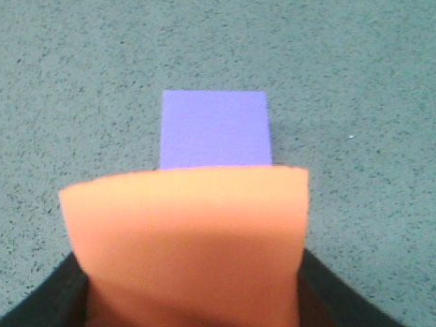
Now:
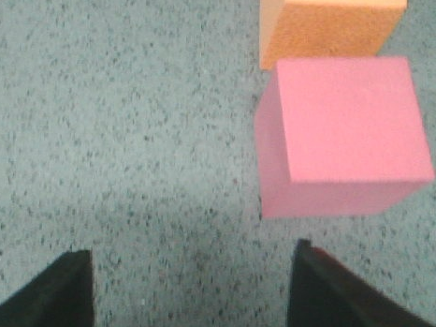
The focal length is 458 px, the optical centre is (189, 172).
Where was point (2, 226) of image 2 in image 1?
out of view
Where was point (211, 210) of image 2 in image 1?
out of view
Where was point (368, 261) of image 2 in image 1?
out of view
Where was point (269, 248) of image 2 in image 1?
out of view
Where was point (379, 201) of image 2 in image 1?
out of view
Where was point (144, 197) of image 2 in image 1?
out of view
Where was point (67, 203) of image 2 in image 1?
out of view
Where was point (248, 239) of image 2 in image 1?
out of view
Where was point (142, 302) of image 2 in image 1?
out of view
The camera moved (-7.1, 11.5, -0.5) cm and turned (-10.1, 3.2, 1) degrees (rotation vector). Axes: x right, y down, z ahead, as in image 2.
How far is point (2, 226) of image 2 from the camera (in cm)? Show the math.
In image 1: out of view, so can't triangulate
Depth ≈ 23.1 cm
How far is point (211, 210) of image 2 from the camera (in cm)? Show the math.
In image 1: out of view, so can't triangulate
Depth ≈ 23.8 cm
